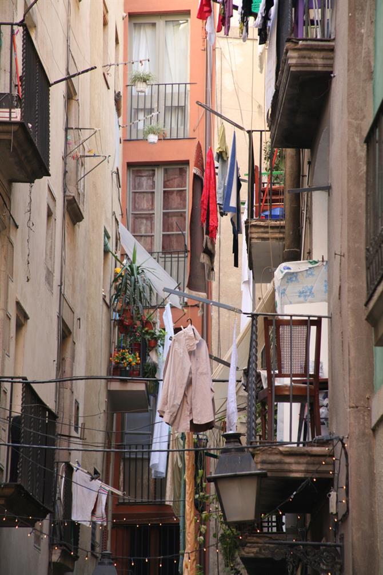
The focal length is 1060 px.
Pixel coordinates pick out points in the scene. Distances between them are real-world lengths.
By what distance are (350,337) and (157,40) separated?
71.0 ft

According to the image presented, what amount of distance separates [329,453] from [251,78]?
18.7 m

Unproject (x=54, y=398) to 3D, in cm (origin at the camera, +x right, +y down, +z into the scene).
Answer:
(-238, 194, 1850)

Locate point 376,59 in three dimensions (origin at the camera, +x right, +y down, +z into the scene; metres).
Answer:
(1.56, -1.92, 8.98)

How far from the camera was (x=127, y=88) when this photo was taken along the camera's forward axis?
2886cm

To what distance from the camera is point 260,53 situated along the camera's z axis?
19578 millimetres

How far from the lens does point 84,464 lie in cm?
2205

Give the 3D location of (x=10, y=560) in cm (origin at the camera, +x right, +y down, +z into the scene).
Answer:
(-254, 381, 1484)

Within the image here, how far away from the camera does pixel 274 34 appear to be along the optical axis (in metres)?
12.3

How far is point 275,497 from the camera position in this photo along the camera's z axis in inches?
444

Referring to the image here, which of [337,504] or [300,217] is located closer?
[337,504]

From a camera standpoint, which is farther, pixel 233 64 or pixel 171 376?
pixel 233 64

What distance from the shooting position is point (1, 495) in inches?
479

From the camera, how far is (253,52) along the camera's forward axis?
26.9 m

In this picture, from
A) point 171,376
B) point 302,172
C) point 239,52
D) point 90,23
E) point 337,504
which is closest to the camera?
point 337,504

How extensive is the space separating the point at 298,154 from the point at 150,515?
12.4m

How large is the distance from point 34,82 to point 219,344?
1119cm

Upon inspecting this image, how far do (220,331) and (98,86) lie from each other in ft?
20.5

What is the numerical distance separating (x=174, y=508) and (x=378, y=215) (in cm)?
1349

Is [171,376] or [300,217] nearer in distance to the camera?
[171,376]

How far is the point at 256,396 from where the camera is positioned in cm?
1031

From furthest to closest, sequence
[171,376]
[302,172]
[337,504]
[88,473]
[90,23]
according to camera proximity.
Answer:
1. [90,23]
2. [88,473]
3. [302,172]
4. [171,376]
5. [337,504]

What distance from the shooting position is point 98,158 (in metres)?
23.3
